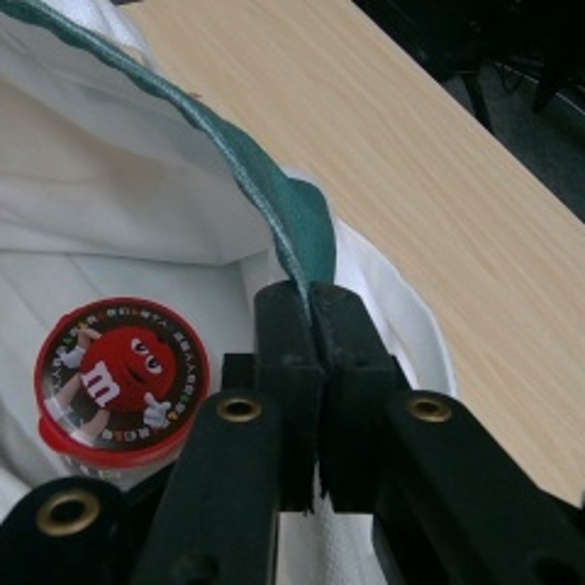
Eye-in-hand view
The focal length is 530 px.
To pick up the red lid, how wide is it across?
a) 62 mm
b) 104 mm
a) 62 mm
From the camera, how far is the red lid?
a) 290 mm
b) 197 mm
b) 197 mm
